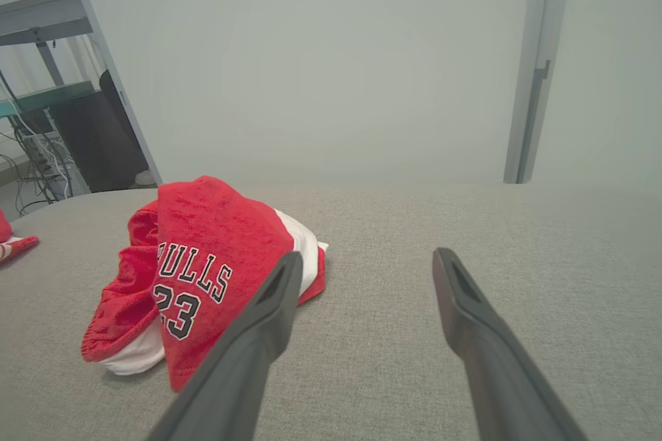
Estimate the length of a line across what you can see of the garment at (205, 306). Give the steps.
Actual size ≈ 14.8 cm
Endpoints: (173, 389), (248, 199)
Size in pixels = √((248 - 173)² + (389 - 199)²) = 204 px
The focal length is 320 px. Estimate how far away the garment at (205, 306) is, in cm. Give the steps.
Depth = focal length × actual size / size in pixels = 320 × 14.8 / 204 = 23.2 cm
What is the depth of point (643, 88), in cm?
62.9
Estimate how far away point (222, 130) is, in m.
0.846
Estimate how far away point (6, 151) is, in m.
1.996
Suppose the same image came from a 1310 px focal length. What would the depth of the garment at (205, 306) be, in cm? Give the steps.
Depth = focal length × actual size / size in pixels = 1310 × 14.8 / 204 = 95.0 cm
